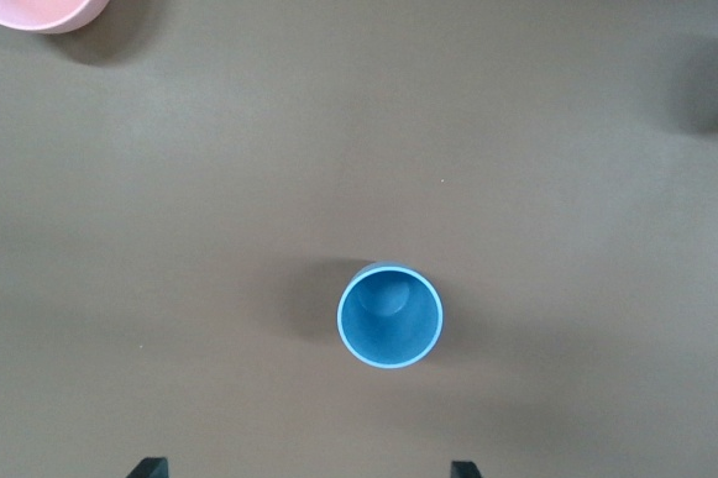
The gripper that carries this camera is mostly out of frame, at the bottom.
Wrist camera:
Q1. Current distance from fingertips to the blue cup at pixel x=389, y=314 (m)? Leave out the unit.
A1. 0.309

